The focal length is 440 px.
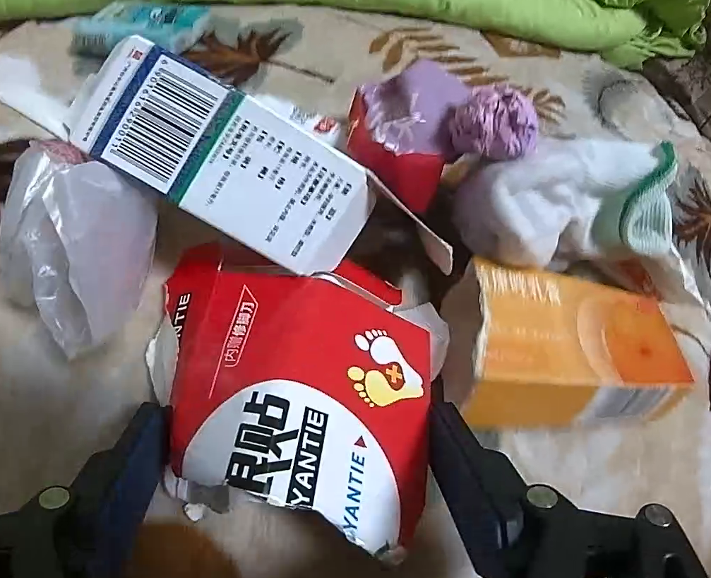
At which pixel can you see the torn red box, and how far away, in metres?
(299, 391), 0.097 metres

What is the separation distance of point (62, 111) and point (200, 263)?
0.205ft

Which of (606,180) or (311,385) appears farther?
(606,180)

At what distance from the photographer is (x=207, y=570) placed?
8.8cm

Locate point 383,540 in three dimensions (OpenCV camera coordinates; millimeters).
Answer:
(8, 57, 88)

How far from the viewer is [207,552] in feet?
0.30

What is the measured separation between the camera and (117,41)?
0.19 metres

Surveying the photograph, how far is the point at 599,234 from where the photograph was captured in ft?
0.48

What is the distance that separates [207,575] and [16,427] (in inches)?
2.68

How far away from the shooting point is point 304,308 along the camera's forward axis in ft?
0.36

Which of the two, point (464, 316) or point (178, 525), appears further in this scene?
point (464, 316)

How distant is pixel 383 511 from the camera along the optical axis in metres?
0.09

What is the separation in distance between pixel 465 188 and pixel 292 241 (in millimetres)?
67

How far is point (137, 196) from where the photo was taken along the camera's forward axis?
10.2 centimetres

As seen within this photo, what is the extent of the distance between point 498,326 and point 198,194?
9.3 centimetres

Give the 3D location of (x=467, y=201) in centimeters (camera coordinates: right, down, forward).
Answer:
(3.9, -3.0, 14.4)

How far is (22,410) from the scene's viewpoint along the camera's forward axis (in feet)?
0.31

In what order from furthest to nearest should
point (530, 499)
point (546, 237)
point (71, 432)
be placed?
point (546, 237) > point (71, 432) > point (530, 499)
